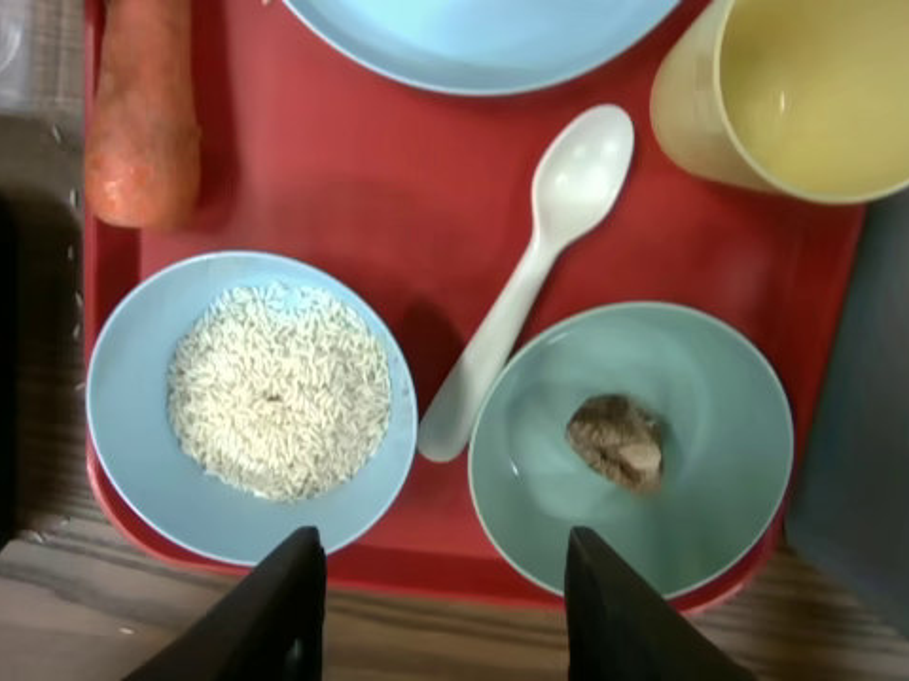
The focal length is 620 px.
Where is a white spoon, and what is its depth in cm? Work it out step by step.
Location: (586, 161)
Edge pixels: (450, 460), (613, 104)
Size in the image = √((613 − 450)² + (460 − 104)²) = 392 px
Real size ≈ 15.5 cm
Distance from the camera = focal length × real size ÷ size in the image = 620 × 15.5 ÷ 392 = 24.5 cm
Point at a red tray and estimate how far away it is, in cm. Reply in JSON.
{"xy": [370, 171], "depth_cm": 24.5}
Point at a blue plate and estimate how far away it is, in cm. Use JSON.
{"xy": [451, 46], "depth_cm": 23.2}
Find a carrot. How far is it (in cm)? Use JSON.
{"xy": [142, 135], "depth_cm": 20.8}
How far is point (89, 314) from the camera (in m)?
0.24
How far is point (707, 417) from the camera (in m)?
0.26
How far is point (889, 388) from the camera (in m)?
0.23
